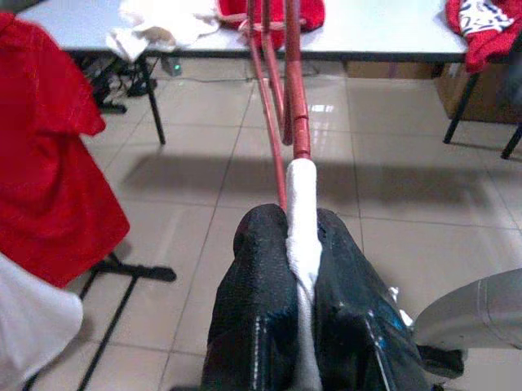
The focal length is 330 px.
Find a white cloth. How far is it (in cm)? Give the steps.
Position in the image: (165, 24)
Endpoints: (111, 30), (214, 30)
Size in the image = 214 − 111 = 103 px
Physical size ≈ 20.5 cm
Distance from the camera = focal length × physical size ÷ size in the image = 330 × 20.5 ÷ 103 = 65.7 cm
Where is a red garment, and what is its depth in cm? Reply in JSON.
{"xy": [62, 217], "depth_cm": 77.6}
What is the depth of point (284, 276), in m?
0.063
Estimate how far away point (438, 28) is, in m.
0.670
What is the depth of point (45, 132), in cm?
65.3
